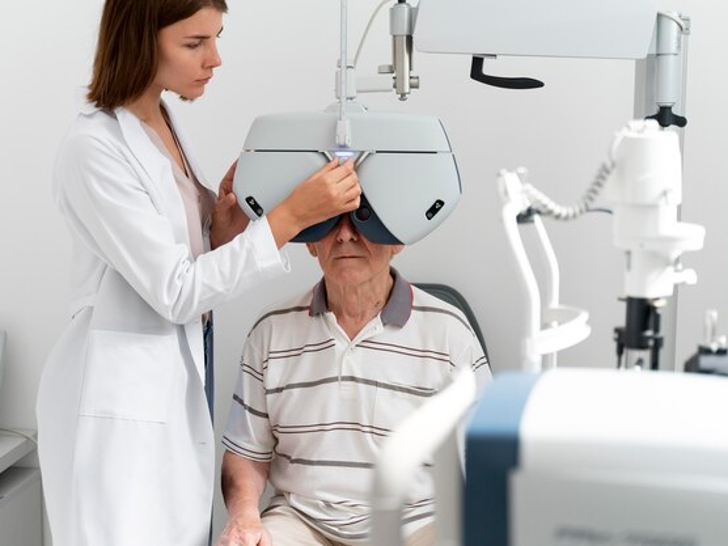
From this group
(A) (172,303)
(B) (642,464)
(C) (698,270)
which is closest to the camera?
(B) (642,464)

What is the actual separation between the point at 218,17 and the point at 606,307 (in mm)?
1203

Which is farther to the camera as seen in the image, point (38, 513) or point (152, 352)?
point (38, 513)

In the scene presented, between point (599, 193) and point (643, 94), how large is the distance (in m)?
0.83

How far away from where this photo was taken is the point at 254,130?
1760 mm

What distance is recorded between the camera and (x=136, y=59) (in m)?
1.79

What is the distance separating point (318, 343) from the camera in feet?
6.46

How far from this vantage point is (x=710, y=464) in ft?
2.82

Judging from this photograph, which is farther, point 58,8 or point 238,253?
point 58,8

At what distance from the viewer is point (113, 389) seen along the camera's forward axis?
180cm

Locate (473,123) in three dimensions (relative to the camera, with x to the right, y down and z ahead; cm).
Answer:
(26, -36, 248)

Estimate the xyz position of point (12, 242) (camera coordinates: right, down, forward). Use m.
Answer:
(-0.94, -0.08, 2.74)

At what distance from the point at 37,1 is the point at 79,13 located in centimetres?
12

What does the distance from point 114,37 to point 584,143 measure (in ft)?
3.81

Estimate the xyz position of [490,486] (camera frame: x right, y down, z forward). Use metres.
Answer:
(0.11, 0.18, 0.88)

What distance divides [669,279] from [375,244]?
0.86 m

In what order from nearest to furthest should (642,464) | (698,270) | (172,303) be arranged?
(642,464) → (172,303) → (698,270)

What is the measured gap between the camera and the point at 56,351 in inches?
74.7

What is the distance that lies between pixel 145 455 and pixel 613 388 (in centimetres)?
108

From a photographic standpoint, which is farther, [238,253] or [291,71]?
[291,71]

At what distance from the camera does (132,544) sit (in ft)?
5.94

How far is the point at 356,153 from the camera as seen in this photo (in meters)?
1.72

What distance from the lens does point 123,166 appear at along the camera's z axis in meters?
1.78
